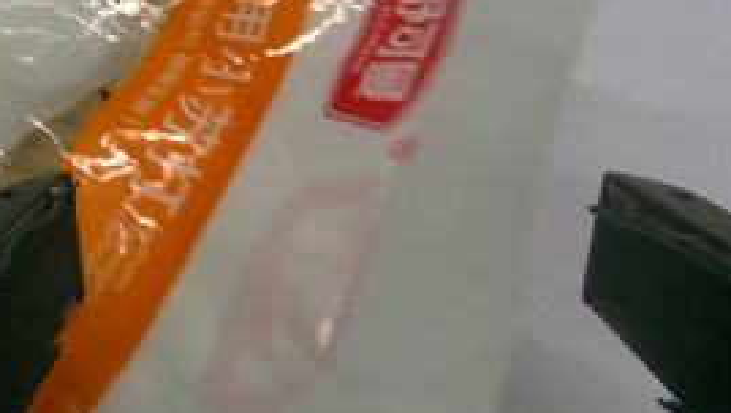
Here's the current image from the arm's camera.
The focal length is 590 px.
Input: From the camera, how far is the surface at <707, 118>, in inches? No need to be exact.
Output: 6 in
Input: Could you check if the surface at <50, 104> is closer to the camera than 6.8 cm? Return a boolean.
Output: False
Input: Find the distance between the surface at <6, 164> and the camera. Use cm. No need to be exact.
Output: 13 cm
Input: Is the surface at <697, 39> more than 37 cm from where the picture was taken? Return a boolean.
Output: False
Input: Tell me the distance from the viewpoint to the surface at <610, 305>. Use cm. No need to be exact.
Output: 9 cm
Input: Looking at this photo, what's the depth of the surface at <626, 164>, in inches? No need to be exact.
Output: 6 in
